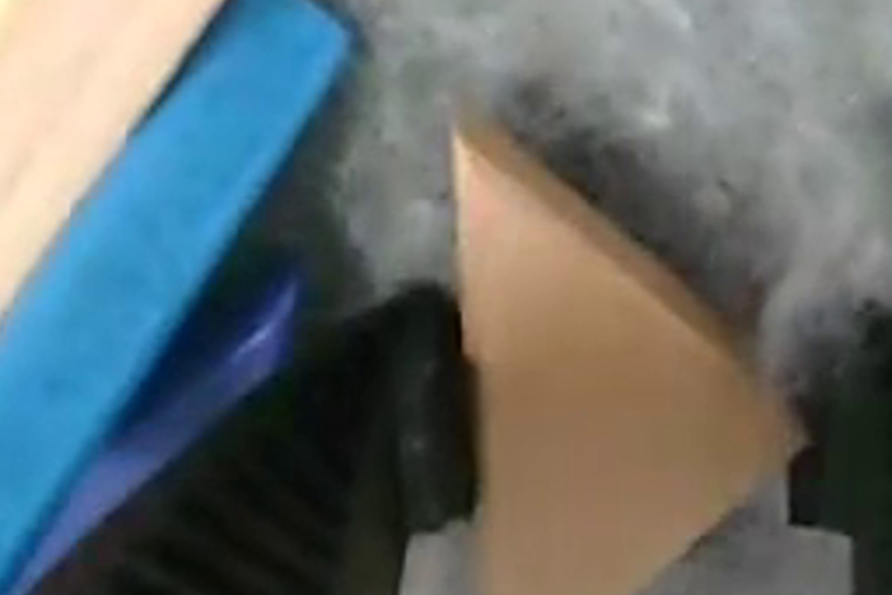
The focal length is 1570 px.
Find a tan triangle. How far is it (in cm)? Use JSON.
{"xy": [575, 435], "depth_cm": 11.4}
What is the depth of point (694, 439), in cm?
11.4
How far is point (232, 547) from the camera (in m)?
0.095
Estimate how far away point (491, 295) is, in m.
0.110
